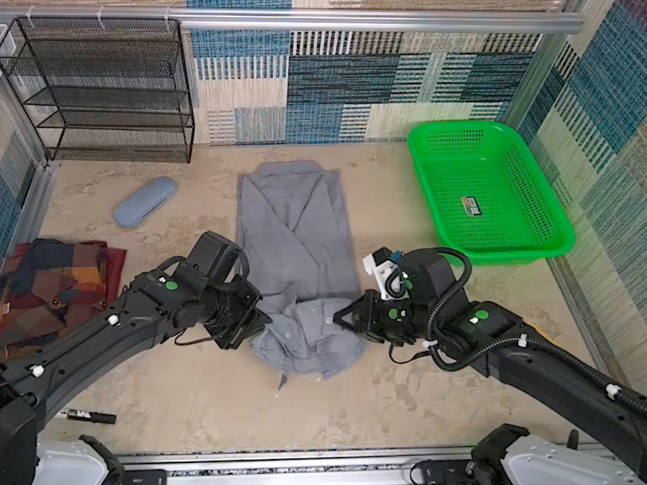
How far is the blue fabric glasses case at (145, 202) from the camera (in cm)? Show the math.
True size ≈ 17.2 cm
Edges: (117, 226), (173, 179)
Size in pixels = sqrt((173 - 117)^2 + (226 - 179)^2) = 73 px
Focal length ≈ 480 px
Distance = focal length * true size / size in pixels = 480 * 17.2 / 73 = 113.1 cm
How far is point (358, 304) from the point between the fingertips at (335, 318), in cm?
6.2
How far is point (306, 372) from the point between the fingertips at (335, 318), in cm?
10.3
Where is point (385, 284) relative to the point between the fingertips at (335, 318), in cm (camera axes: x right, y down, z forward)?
6.7, -7.0, -6.3
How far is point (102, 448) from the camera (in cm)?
67.3
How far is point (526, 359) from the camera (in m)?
0.538
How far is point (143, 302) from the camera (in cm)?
57.3
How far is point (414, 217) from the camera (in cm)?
110.2
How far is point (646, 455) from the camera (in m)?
0.435
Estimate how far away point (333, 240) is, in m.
1.045
